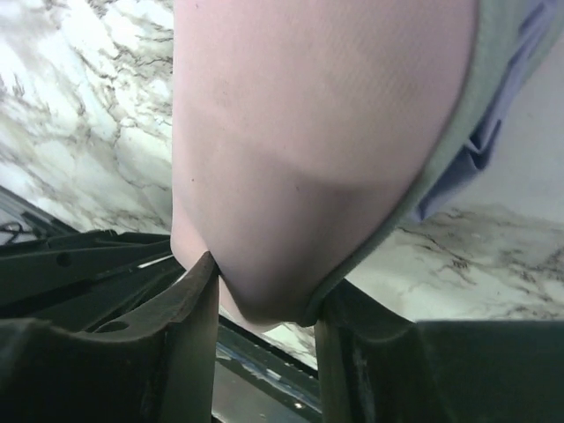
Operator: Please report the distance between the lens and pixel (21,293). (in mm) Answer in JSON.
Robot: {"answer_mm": 163}
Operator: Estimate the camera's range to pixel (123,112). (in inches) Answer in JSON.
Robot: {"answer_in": 8.3}
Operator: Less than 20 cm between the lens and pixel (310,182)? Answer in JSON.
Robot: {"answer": true}
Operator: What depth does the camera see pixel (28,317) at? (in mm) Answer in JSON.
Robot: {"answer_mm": 164}
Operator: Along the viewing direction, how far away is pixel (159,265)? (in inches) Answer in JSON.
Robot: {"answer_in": 7.9}
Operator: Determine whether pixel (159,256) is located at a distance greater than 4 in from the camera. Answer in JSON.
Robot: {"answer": true}
